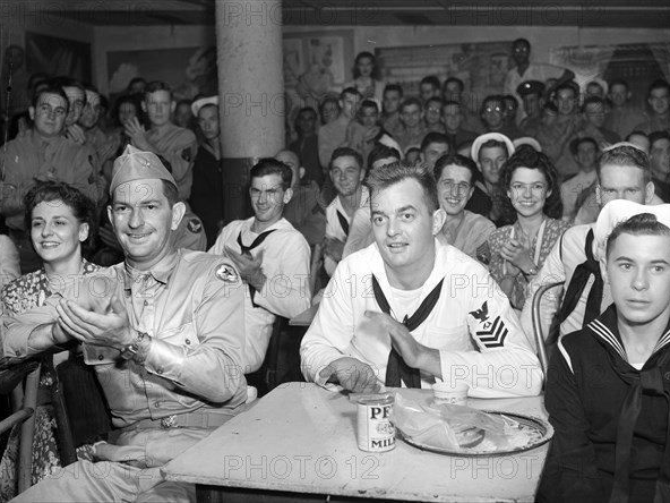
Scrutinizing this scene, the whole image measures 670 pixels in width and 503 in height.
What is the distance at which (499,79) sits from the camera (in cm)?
1034

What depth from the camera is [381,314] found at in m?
2.55

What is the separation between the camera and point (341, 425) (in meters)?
2.25

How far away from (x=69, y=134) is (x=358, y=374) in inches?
177

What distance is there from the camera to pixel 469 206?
17.2ft

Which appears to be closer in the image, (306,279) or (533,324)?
(533,324)

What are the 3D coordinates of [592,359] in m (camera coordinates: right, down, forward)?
(0.71, 0.30, 2.35)

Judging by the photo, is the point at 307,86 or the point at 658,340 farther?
the point at 307,86

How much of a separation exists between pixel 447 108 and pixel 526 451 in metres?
6.51

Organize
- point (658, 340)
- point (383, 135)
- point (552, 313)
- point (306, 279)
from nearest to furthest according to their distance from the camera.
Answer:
point (658, 340), point (552, 313), point (306, 279), point (383, 135)

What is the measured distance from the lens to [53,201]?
3.60m

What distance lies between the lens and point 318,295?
4273 mm

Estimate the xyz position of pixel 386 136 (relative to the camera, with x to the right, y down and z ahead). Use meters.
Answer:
(0.45, -0.99, 7.39)

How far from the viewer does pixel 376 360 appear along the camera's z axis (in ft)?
9.73

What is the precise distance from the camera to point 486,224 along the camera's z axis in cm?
468

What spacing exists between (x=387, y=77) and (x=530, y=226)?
6.57m

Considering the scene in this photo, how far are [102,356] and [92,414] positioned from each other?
0.19 metres

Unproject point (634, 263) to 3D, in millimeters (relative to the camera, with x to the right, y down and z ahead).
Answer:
(819, 33, 2338)

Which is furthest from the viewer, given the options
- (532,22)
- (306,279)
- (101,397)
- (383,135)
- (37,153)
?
(532,22)

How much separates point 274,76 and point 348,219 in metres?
1.63

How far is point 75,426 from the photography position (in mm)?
2686

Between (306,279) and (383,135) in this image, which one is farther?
(383,135)

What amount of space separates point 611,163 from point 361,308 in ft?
4.71
